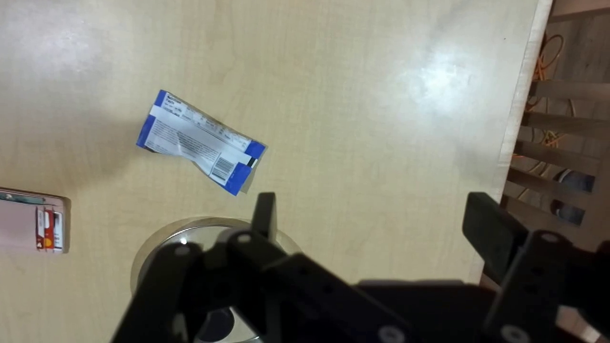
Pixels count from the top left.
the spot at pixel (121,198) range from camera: 17.6in
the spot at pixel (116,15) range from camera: 15.5in
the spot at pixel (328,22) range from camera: 16.0in
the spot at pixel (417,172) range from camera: 18.1in
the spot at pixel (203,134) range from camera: 16.2in
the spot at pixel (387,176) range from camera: 18.0in
